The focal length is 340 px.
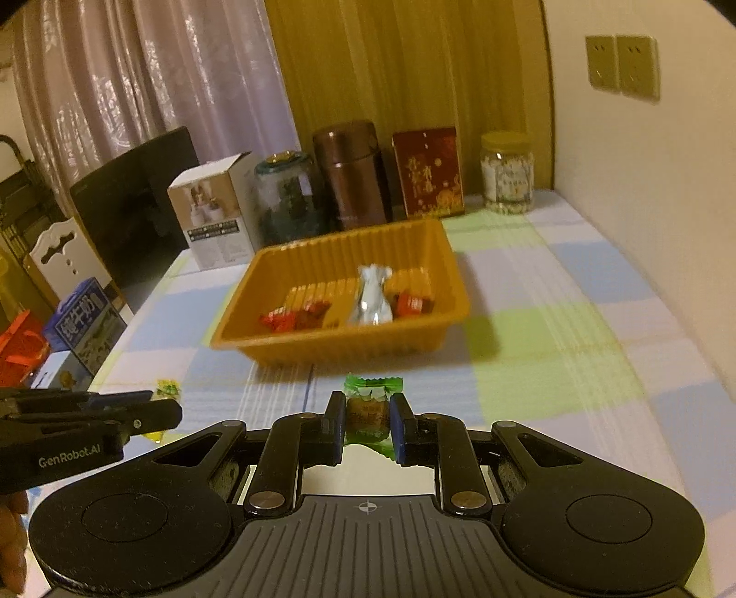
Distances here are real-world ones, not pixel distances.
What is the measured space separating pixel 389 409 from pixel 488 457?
47 millimetres

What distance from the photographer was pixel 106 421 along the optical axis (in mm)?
112

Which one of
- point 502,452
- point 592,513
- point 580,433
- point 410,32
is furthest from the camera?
point 410,32

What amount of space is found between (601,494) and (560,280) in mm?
418

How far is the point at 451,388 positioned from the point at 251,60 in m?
1.463

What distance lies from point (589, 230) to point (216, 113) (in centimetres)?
146.2

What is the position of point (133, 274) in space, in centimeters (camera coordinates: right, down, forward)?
(-70.3, -12.8, 84.5)

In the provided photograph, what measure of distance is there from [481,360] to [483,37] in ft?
1.834

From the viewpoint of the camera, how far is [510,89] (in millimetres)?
497

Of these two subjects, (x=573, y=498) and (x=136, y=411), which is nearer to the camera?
(x=573, y=498)

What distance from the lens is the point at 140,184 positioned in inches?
26.23

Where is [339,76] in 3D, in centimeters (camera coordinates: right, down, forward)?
(-5.3, -42.5, 49.7)

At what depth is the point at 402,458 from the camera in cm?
9.1

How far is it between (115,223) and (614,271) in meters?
1.117

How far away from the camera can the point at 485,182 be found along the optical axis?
0.559 meters

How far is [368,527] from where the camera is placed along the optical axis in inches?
1.98

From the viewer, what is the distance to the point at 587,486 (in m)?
0.054

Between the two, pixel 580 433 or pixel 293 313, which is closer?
pixel 580 433

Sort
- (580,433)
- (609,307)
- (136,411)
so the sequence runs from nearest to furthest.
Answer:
(136,411) < (580,433) < (609,307)

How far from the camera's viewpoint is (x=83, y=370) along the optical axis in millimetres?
674

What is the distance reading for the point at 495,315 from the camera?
0.381m

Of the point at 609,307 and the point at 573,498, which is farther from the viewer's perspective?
the point at 609,307

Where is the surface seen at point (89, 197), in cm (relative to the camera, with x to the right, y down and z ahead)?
(-77.6, -33.4, 67.1)
